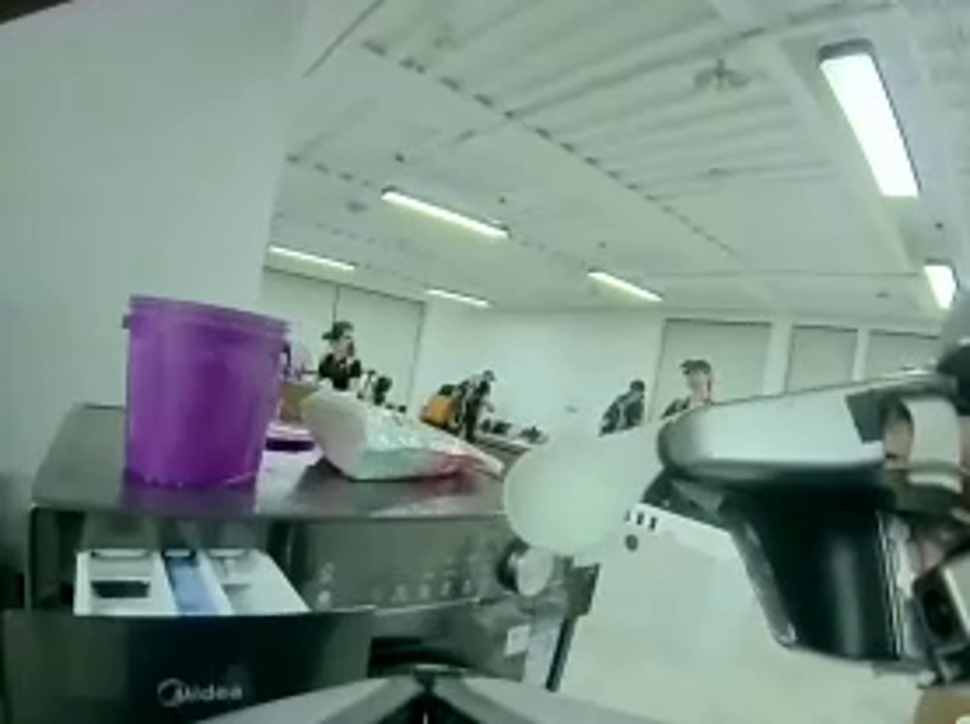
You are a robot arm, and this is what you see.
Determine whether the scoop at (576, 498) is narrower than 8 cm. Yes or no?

yes

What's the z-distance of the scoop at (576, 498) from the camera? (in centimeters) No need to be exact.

19 cm

